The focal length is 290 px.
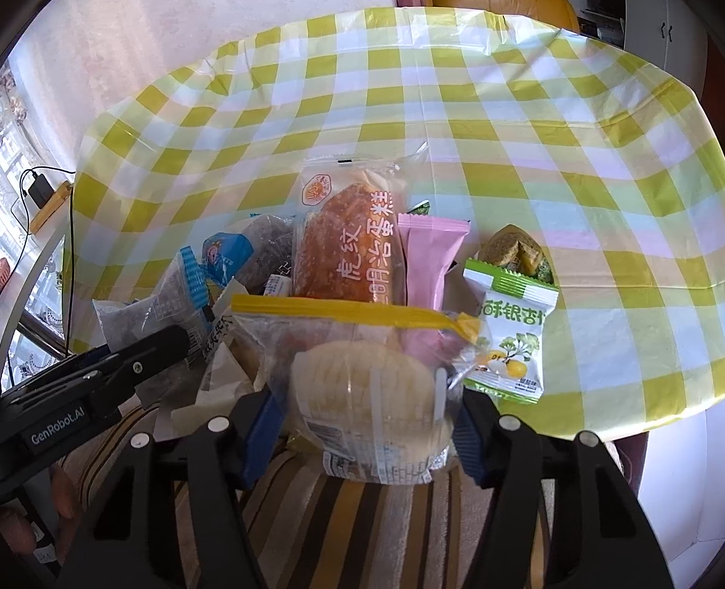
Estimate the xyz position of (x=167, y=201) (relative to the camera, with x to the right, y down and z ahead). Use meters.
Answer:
(-0.279, -0.133, 0.327)

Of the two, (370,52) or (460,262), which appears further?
(370,52)

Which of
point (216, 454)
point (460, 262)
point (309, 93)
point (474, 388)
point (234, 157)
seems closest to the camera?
point (216, 454)

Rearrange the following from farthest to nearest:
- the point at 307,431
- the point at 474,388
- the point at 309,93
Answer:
1. the point at 309,93
2. the point at 474,388
3. the point at 307,431

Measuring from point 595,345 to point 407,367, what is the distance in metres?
0.14

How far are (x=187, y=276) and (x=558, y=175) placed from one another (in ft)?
1.08

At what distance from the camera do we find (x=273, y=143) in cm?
34.9

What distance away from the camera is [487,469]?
6.3cm

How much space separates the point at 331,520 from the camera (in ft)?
0.31

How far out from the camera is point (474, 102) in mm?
323

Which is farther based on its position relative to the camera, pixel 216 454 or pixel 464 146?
pixel 464 146

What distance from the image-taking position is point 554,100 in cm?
27.6

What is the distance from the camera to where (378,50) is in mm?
377

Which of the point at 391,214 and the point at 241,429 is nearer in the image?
the point at 241,429

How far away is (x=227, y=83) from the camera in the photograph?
414mm

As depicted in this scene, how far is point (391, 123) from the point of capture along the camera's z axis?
32.3cm

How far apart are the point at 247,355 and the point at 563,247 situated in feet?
0.75

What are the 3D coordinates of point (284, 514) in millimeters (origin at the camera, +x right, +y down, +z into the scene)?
(-34, 96, 96)

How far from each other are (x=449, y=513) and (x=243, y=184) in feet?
1.15

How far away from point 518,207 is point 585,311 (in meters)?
0.10

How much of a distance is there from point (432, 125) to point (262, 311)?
324 mm

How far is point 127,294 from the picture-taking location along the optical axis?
0.791ft

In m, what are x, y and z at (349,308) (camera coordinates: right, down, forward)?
(-0.004, 0.005, 0.095)
